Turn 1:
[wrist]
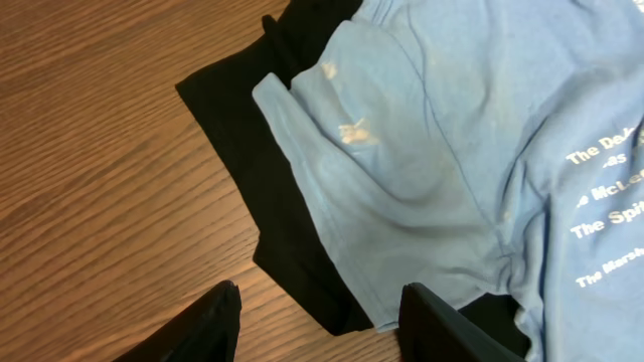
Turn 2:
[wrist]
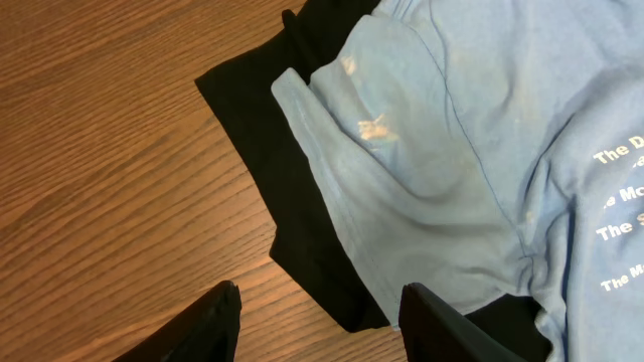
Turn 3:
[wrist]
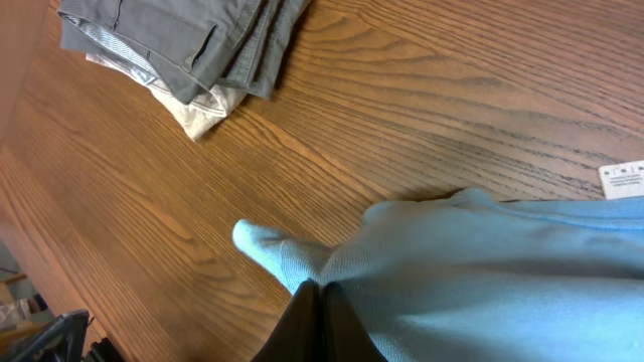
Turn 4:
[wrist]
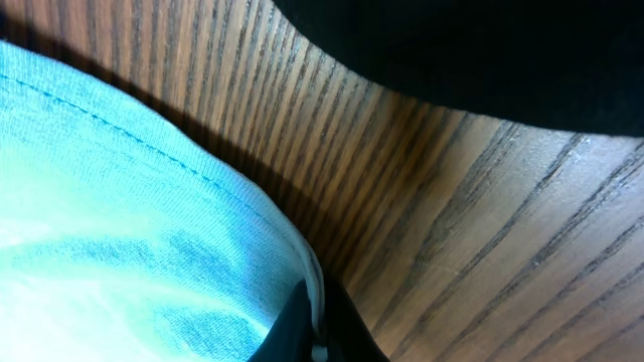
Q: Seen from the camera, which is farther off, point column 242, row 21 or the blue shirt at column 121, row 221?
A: The blue shirt at column 121, row 221
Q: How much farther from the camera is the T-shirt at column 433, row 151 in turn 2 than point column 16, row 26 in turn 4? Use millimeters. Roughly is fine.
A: 146 mm
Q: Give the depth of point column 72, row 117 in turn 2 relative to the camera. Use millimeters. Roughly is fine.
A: Roughly 257 mm
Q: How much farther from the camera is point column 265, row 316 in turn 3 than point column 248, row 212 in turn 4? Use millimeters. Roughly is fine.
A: 245 mm
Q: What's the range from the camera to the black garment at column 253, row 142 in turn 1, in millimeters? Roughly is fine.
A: Roughly 237 mm
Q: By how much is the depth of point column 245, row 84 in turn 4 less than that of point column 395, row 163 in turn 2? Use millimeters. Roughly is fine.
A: 143 mm
